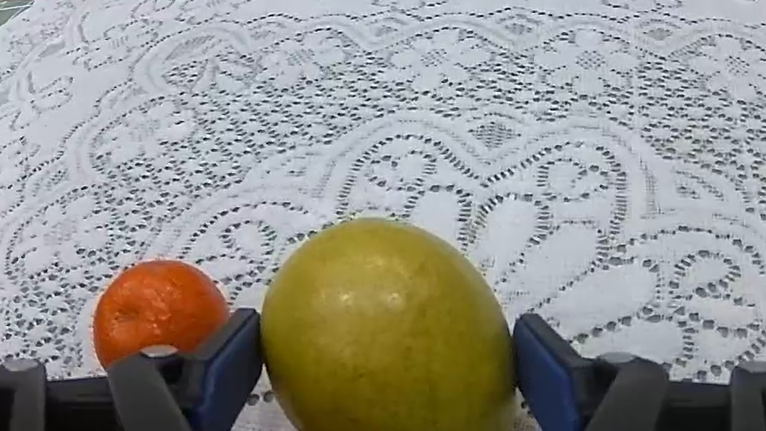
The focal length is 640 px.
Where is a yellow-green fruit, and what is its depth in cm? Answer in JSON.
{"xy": [387, 348], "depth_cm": 11.6}
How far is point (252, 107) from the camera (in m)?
0.31
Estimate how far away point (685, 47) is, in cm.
29.8
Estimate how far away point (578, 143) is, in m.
0.26
